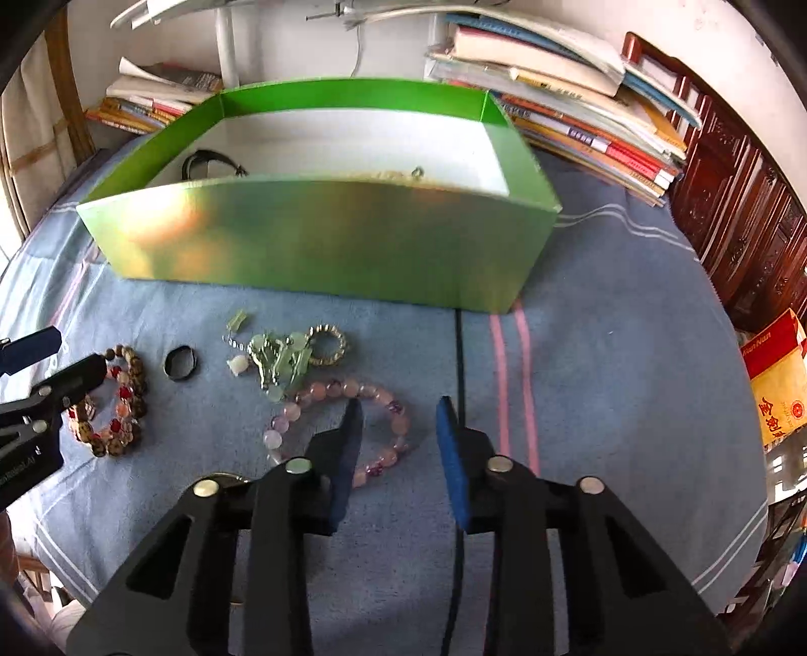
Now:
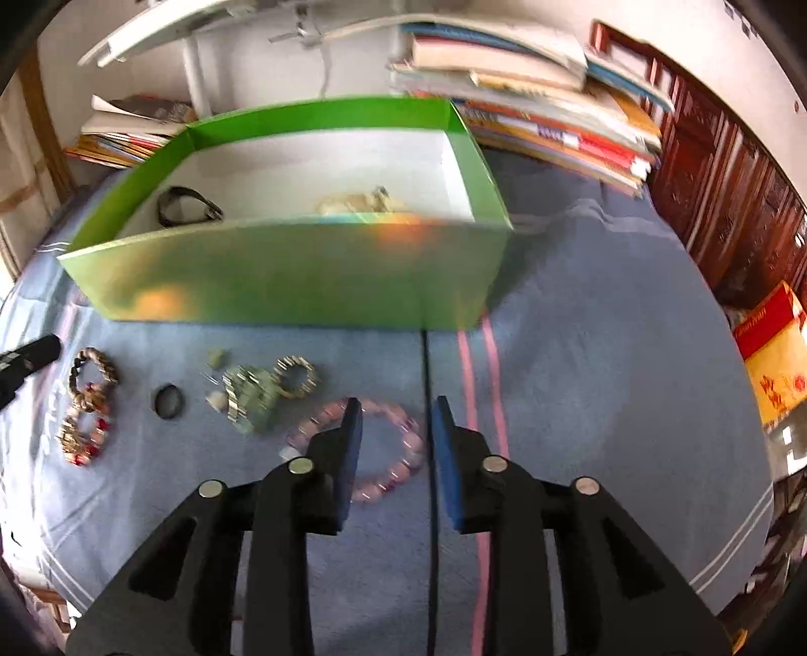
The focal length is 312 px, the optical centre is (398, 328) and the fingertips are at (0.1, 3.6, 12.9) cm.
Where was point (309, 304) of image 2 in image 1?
[340, 272]
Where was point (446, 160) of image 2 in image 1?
[481, 149]
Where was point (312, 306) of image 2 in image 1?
[343, 274]
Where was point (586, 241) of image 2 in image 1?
[612, 243]
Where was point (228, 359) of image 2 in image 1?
[251, 323]
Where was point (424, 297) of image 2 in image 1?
[458, 276]
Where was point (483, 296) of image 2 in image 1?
[522, 280]
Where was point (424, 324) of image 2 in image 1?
[458, 304]
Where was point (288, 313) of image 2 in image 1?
[317, 280]
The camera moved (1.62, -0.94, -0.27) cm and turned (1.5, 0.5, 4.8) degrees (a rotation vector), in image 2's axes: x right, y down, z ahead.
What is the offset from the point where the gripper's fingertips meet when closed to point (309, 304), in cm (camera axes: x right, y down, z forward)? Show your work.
In image 1: (340, 272)
Lens distortion: too large to triangulate
Depth by eye ≈ 15.1 cm
Right of the camera ≈ -4.5 cm
Down from the camera ≈ -1.2 cm
Offset = (right, down, depth) - fingertips = (-4.5, -1.2, 15.1) - (0.1, 3.6, 12.9) = (-4.6, -4.8, 2.2) cm
Would the fingertips close on that exact spot? no
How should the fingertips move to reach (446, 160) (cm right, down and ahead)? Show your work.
In image 1: (481, 149)
Lens distortion: too large to triangulate
Depth by eye ≈ 25.3 cm
Right of the camera ≈ 4.4 cm
Down from the camera ≈ -15.3 cm
Offset = (right, down, depth) - fingertips = (4.4, -15.3, 25.3) - (0.1, 3.6, 12.9) = (4.3, -18.9, 12.4) cm
Would the fingertips close on that exact spot? no
